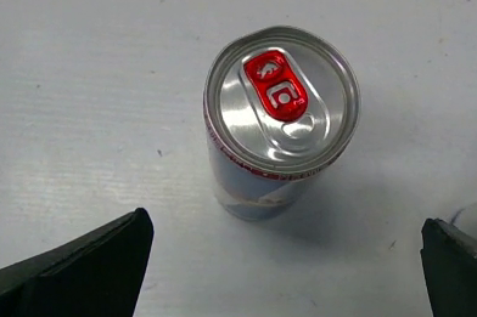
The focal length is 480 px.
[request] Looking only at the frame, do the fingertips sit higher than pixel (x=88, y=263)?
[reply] Yes
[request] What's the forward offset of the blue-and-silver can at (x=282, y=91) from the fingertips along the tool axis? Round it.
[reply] Roughly 4 cm
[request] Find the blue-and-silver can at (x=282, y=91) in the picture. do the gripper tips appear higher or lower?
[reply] Lower
